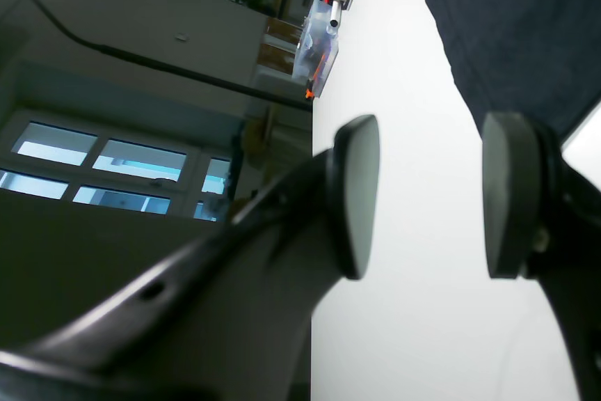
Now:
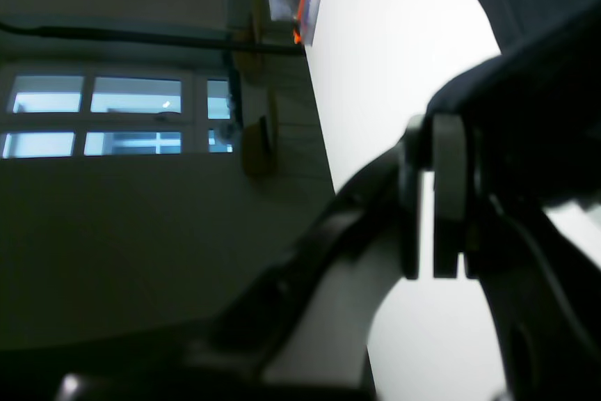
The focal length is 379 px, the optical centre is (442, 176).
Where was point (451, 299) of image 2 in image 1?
[387, 218]
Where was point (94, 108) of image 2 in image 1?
[96, 165]
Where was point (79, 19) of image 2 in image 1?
[115, 88]
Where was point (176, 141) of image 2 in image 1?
[163, 206]
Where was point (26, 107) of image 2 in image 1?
[30, 152]
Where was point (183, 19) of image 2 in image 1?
[207, 104]
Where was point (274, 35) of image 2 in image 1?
[284, 129]
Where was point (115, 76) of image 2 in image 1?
[126, 141]
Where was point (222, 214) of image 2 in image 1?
hidden
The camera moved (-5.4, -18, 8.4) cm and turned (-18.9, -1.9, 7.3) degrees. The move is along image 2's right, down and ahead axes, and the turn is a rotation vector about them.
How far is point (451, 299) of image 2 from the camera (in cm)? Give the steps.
Match in image 1: (387, 218)
Lens distortion: small
Without the rotation = (387, 218) rotated by (18.9, 1.9, -7.3) degrees = (397, 98)
Disparity in y = 98 - 299 = -201 px
Pixels from centre = 98 - 176 = -78 px
Depth = (focal length * move down - pixels from centre * move ahead) / disparity = (379 * (-18) - (-78) * 8.4) / (-201) = (-6822 - (-655.2)) / (-201) = -6166.8 / (-201) = 30.7 cm
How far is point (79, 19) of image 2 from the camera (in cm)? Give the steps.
Match in image 1: (115, 88)
Lens distortion: too large to triangulate
Depth: about 239.5 cm
